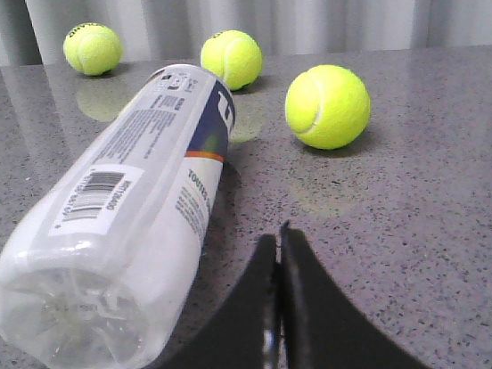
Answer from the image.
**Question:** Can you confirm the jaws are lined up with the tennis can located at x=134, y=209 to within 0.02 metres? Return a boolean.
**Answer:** false

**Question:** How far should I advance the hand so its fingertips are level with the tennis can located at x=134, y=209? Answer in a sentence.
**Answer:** To be level with the tennis can located at x=134, y=209, the gripper must still advance 0.052 metres.

